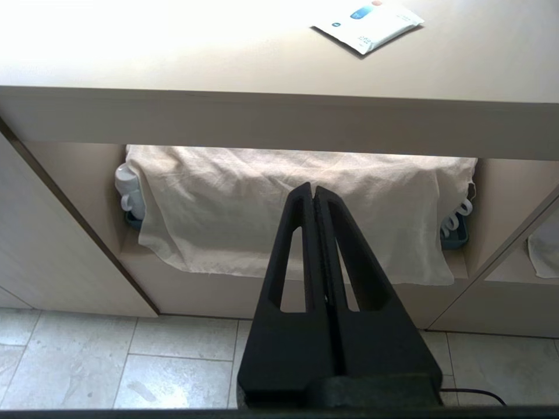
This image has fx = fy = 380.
The camera depth at the spot at (531, 185) is 62.9 centimetres.
The camera depth at the spot at (253, 65) is 47.9 centimetres.
The camera depth at the spot at (233, 291) is 98.4 centimetres.
